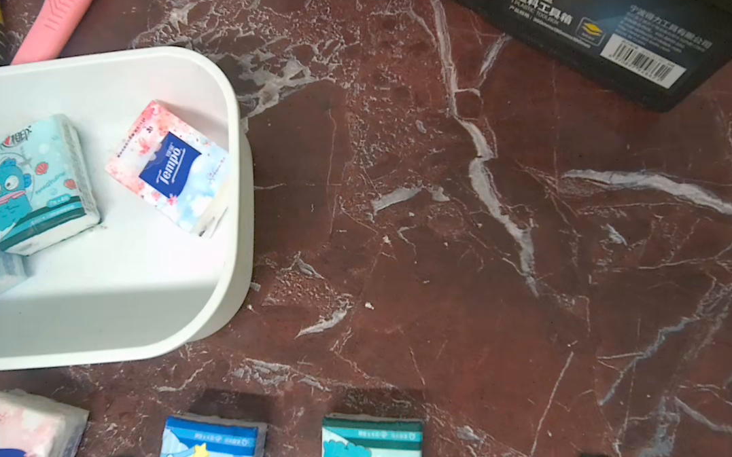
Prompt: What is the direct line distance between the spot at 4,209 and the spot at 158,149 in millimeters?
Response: 104

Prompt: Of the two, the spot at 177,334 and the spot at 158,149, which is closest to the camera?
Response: spot at 177,334

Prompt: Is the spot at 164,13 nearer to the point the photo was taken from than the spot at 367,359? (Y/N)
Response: N

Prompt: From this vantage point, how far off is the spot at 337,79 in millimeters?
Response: 322

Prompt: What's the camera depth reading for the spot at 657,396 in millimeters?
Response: 260

